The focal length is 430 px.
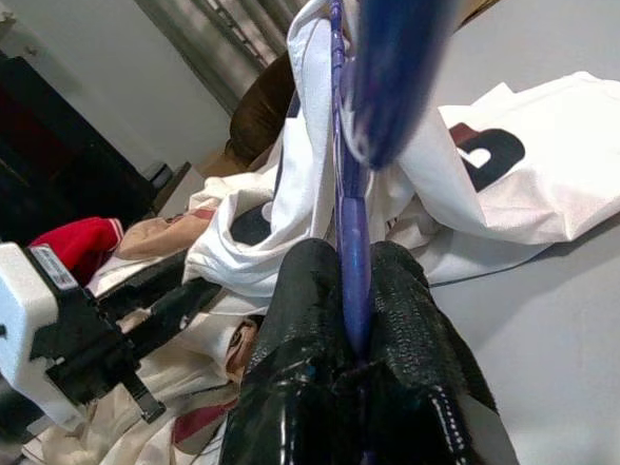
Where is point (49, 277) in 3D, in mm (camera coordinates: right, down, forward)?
(-113, 20, 185)

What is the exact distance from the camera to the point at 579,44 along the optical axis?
377 millimetres

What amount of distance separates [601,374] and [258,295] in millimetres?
170

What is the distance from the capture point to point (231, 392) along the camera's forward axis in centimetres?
30.1

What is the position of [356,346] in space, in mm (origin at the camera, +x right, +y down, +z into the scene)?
(8, 18, 68)

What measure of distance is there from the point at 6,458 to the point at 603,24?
54.5 centimetres

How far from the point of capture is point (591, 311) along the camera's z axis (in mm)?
191

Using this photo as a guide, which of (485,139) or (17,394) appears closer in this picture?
(17,394)

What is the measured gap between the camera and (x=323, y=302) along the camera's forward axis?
70 mm

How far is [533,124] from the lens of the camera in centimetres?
32.4

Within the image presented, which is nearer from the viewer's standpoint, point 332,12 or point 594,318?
point 332,12

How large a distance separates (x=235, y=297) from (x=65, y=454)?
19.0 cm

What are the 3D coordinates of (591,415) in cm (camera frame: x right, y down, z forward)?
(10.8, 7.1, 16.1)

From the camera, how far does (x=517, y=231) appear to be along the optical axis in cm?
23.9

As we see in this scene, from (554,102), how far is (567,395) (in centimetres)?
24.8

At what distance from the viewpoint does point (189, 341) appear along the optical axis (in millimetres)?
315

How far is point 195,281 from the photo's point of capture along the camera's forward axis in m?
0.262

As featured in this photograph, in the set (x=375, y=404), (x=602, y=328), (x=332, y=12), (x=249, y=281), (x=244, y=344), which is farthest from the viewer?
(x=244, y=344)

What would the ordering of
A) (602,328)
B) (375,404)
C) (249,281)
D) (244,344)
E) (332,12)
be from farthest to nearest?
(244,344) > (249,281) > (602,328) > (332,12) > (375,404)

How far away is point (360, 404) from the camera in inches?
2.50

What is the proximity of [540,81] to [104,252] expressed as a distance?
0.450 m

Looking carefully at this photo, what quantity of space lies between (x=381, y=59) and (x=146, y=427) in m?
0.304

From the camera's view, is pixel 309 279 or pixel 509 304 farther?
pixel 509 304
